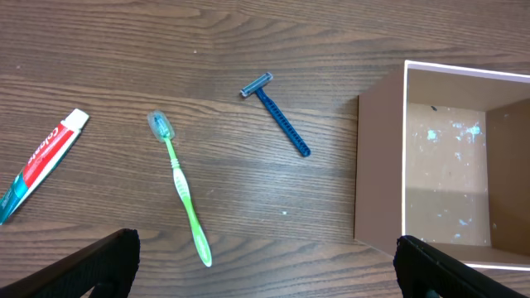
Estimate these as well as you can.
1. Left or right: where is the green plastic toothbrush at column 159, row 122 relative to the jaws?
Pretty sure it's left.
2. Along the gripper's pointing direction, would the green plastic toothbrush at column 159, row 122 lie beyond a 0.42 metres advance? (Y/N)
N
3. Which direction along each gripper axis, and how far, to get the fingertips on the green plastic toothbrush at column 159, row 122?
Go 0.120 metres left, 0.034 metres down and 0.214 metres forward.
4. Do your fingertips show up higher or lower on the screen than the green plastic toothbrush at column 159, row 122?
In the 2D image, the fingertips appear lower than the green plastic toothbrush at column 159, row 122.
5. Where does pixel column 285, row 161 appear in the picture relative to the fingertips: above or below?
In the picture, pixel column 285, row 161 is above the fingertips.
